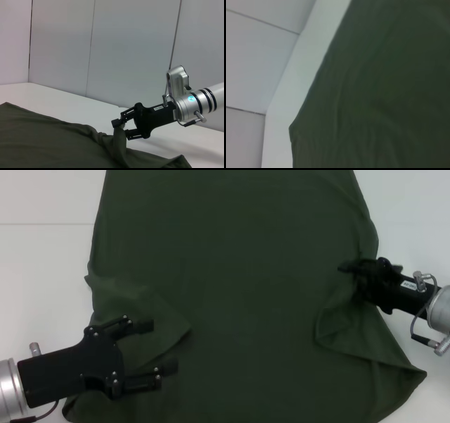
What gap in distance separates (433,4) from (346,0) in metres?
0.323

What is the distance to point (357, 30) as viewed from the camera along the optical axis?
0.529 meters

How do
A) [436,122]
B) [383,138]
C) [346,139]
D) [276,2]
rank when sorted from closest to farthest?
[436,122]
[383,138]
[346,139]
[276,2]

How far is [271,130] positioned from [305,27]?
37.8 centimetres

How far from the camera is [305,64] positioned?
82.2cm

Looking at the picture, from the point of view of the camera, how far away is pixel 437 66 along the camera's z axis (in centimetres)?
30.2

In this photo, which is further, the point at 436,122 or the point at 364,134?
the point at 364,134

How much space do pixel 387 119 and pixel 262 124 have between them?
34.87 inches

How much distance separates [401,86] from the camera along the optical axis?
354mm

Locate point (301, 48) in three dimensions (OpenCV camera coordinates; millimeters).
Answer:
(-115, -111, 926)

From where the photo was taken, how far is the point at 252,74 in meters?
1.064

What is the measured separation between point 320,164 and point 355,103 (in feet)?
0.489

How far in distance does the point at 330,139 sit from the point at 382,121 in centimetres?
17.0

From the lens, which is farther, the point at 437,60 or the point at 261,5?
the point at 261,5

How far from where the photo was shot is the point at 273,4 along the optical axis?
896 mm

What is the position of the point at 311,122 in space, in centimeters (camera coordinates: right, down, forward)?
(-5.7, 8.5, 64.4)

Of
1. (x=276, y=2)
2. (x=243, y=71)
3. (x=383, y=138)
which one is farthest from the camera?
(x=243, y=71)

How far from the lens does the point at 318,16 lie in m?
0.822

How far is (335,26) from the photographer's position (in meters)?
0.659

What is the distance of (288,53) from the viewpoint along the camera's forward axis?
3.370 ft

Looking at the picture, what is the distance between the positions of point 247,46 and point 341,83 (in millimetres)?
553

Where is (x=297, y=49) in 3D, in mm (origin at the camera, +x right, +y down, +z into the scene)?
(-131, -113, 965)

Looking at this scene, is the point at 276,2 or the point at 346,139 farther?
the point at 276,2
